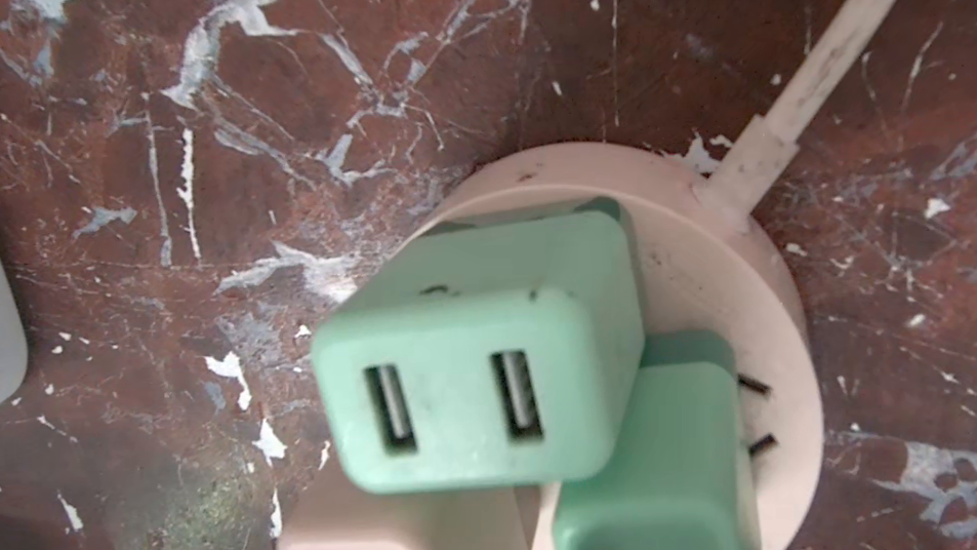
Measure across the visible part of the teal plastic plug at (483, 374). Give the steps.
True span ≈ 4.0 cm
Endpoints: (459, 224), (502, 485)
Span in pixels = √((502 - 459)² + (485 - 224)²) = 265 px
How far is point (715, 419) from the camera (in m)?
0.107
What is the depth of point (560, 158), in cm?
14.4
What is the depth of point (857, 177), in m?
0.147
